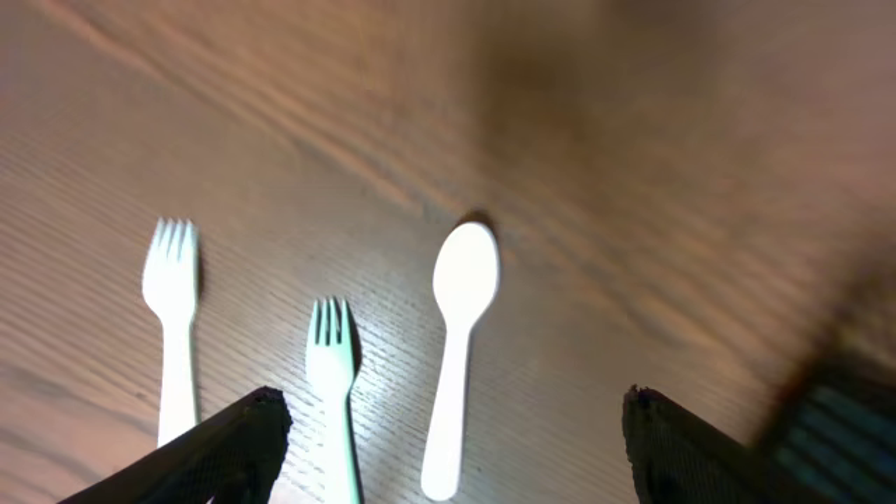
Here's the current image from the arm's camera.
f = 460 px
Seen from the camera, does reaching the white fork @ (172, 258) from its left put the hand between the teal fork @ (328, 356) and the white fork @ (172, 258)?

no

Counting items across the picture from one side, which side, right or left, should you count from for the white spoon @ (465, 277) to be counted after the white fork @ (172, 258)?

left

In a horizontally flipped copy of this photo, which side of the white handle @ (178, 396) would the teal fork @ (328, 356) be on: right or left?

left

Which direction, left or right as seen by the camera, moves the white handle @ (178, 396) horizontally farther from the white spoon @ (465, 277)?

left

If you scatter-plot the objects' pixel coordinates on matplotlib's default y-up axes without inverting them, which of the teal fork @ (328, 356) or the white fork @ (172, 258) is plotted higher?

the teal fork

